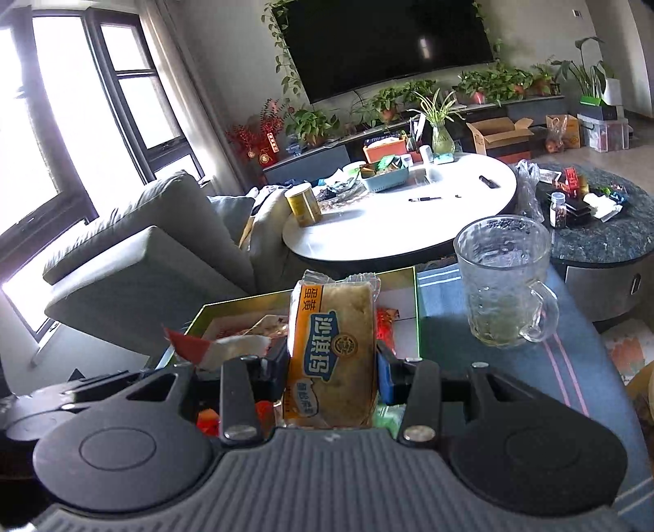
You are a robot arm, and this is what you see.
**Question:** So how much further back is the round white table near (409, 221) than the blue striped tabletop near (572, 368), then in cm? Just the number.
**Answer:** 51

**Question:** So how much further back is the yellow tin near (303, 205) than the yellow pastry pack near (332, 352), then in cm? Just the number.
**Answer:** 75

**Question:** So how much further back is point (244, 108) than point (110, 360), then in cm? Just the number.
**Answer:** 111

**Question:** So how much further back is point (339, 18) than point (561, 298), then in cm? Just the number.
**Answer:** 140

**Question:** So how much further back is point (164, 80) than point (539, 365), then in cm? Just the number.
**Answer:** 140

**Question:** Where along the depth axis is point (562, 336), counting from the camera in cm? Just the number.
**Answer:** 21

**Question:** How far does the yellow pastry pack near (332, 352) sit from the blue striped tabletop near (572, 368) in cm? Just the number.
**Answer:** 22

